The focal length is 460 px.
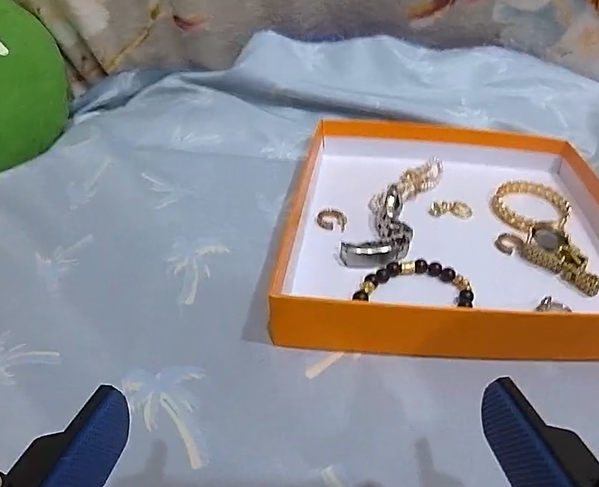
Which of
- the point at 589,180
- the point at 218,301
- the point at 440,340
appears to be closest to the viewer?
the point at 440,340

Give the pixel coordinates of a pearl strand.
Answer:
(418, 179)

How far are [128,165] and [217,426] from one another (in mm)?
233

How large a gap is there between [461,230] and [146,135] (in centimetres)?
28.2

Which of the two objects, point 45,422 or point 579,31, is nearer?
point 45,422

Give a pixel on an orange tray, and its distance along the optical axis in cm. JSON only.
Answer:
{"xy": [467, 333], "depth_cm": 18.4}

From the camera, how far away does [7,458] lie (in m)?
0.15

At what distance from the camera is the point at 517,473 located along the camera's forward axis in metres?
0.08

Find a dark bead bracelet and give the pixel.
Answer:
(414, 277)

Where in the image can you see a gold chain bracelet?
[526, 206]

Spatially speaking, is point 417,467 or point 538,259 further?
point 538,259

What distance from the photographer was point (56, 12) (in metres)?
0.44

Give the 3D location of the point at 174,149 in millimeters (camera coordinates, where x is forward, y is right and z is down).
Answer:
(374, -105, -79)

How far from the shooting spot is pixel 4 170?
38.7 centimetres

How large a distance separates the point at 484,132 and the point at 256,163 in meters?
0.18

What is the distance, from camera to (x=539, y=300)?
224 millimetres

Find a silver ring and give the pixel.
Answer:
(554, 304)

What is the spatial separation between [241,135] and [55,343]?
0.25 meters

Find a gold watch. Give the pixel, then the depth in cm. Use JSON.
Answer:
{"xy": [560, 254], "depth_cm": 23.8}

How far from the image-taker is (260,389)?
0.18 m

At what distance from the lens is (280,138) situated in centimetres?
38.7

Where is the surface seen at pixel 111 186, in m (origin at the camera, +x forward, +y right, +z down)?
(0.319, -0.139, -0.042)

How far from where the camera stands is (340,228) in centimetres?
28.2
